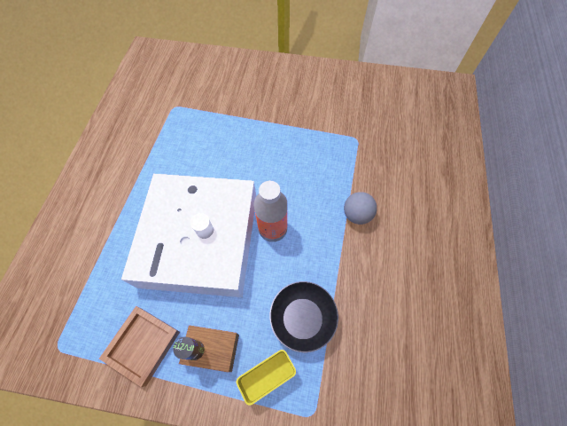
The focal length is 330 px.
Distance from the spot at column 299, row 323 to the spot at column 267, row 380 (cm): 9.4 cm
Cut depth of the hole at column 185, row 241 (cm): 0.7 cm
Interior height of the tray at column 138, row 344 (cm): 1.1 cm
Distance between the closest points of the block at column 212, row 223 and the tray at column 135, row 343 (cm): 3.1 cm
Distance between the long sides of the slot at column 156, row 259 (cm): 1.1 cm
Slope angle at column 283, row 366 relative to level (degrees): 0 deg
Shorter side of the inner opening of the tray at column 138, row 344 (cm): 6.1 cm
